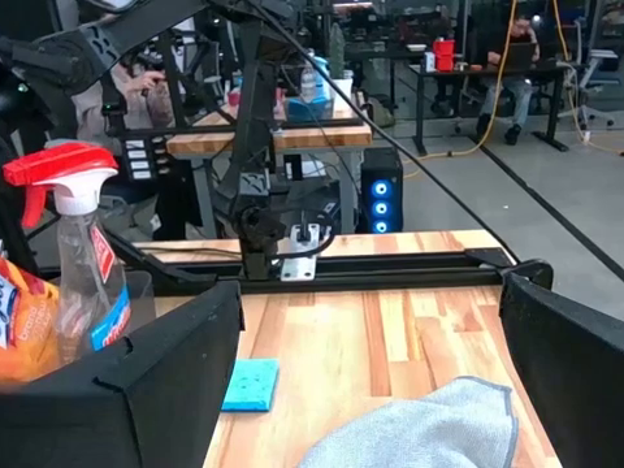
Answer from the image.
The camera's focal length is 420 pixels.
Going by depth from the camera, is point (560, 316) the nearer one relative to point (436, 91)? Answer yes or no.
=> Yes
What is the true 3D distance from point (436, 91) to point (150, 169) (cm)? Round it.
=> 387 cm
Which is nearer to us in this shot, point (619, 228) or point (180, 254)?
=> Point (180, 254)
